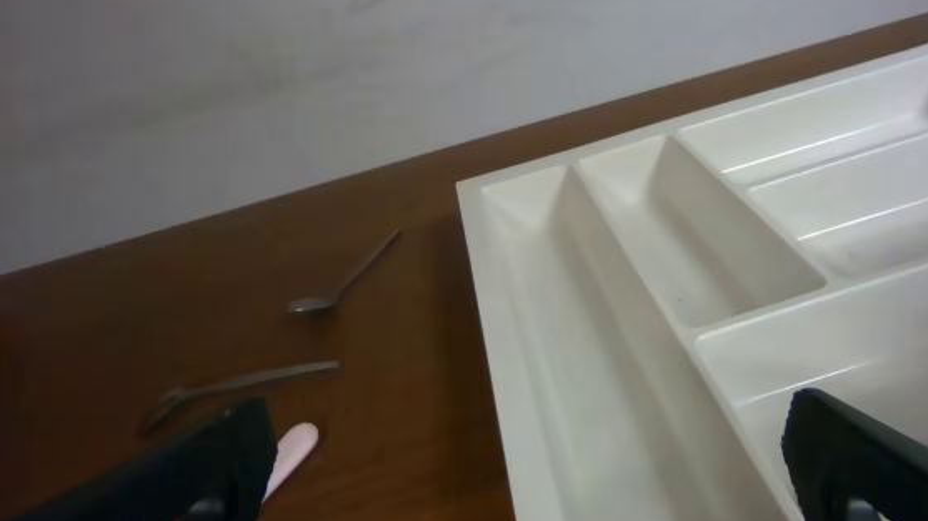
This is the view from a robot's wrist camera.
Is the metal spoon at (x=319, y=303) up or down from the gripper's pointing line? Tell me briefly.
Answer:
It's down in the gripper's frame.
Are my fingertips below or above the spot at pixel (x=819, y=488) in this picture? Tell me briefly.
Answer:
In the picture, the fingertips are above the spot at pixel (x=819, y=488).
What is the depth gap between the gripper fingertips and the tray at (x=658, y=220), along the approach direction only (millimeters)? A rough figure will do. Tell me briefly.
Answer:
310 millimeters ahead.
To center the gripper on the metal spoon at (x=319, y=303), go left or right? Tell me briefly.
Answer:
Confirmed: left.
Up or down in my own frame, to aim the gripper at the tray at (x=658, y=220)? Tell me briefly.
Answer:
Move the gripper down.
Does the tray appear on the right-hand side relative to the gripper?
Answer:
yes
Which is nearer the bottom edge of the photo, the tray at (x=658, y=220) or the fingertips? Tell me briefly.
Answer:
The fingertips are nearer the bottom of the photo than the tray at (x=658, y=220).
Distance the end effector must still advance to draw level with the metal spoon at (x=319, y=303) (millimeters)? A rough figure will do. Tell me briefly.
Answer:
That'd be 281 millimeters.
